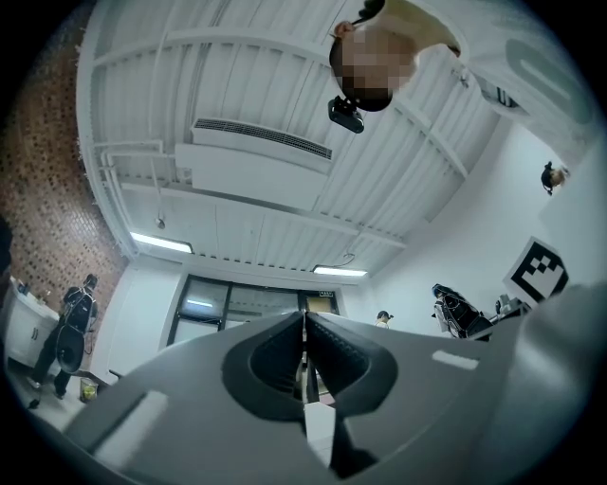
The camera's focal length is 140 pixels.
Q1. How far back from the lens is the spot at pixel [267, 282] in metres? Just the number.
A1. 3.13

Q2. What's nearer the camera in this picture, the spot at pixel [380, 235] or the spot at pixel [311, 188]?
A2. spot at pixel [311, 188]

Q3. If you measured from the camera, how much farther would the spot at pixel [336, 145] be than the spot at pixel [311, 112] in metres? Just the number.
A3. 0.29

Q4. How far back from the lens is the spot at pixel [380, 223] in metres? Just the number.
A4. 2.53

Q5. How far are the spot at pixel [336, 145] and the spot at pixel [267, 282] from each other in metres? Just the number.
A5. 2.91

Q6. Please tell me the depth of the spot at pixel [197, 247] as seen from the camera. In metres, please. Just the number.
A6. 2.49

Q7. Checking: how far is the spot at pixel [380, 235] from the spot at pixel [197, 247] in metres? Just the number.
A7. 3.60

